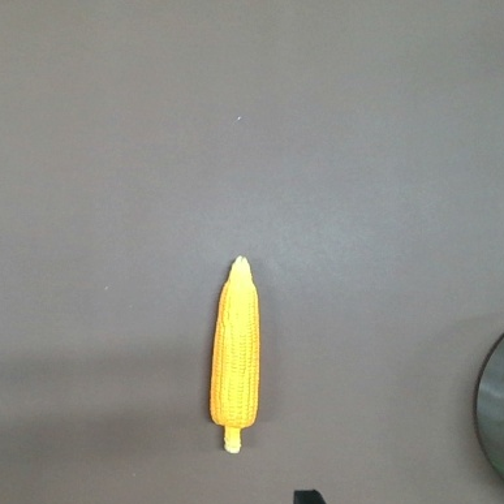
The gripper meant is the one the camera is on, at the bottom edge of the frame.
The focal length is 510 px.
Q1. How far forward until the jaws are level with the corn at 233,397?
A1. 35.3 cm

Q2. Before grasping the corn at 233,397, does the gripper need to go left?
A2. No

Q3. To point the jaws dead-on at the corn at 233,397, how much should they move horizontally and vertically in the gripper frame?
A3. Right 6.9 cm, then down 6.8 cm

